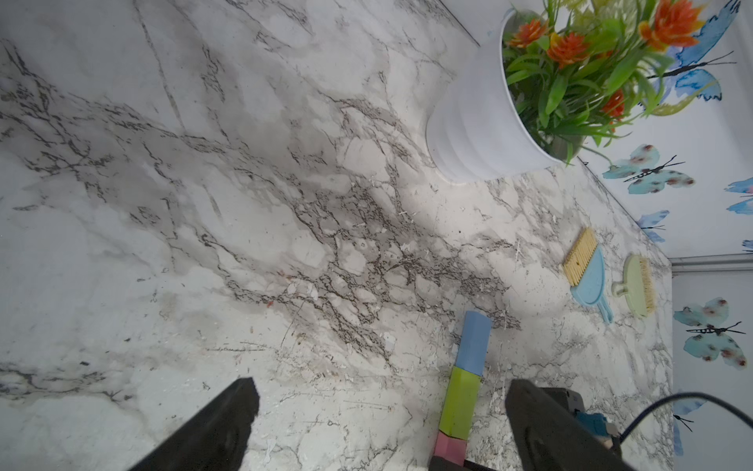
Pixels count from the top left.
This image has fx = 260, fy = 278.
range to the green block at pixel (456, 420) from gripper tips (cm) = 22.1
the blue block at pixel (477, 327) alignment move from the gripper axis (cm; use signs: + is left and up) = -10.9, -12.7
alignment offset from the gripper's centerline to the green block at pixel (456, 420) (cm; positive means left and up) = -7.7, -18.3
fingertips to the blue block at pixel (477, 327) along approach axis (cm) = 16.0
